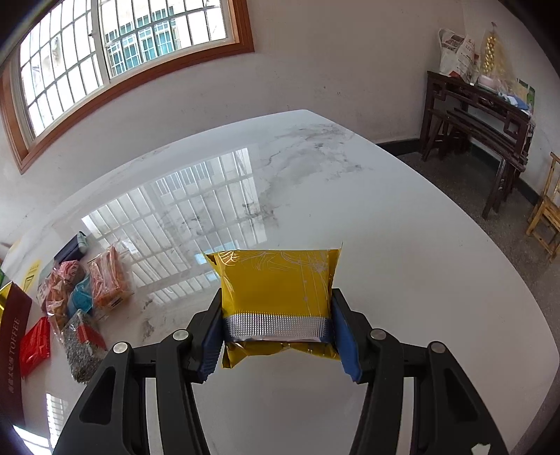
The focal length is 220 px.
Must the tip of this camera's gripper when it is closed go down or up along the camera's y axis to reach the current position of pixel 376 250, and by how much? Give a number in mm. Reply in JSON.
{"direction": "up", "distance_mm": 26}

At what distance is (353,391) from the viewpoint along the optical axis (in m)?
0.096

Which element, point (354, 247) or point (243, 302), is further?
point (354, 247)

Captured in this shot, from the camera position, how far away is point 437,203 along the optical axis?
198 millimetres

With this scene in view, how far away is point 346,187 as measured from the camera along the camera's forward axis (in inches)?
9.05

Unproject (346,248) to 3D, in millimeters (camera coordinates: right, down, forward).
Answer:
(55, 9, 170)

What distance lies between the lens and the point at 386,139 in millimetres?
1384

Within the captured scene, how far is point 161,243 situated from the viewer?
200 millimetres

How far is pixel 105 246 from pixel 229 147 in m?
0.258

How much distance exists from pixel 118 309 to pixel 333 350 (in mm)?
180

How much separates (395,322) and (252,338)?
0.097m

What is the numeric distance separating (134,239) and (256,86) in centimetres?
102.5

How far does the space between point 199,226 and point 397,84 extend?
1.672 metres

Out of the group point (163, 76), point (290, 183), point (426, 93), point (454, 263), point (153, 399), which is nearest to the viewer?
point (153, 399)

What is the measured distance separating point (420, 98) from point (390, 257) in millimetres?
1876

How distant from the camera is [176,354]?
6.4cm

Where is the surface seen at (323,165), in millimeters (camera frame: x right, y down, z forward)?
(58, -95, 269)

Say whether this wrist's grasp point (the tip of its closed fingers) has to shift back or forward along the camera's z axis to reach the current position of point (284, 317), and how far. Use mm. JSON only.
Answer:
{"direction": "back", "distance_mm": 37}

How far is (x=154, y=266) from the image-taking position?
0.586ft

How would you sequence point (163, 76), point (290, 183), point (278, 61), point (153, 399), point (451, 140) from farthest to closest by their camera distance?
point (451, 140)
point (278, 61)
point (163, 76)
point (290, 183)
point (153, 399)

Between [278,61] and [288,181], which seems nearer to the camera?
[288,181]

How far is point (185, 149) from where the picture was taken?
38.6 cm

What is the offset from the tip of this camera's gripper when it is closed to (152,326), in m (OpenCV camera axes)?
(-0.099, 0.032, 0.007)

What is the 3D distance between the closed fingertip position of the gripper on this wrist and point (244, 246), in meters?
0.069

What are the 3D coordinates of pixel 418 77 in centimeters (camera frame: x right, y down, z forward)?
(107.8, -124.7, 105.0)

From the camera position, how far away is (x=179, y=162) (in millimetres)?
344

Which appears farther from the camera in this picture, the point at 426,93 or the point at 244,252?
the point at 426,93
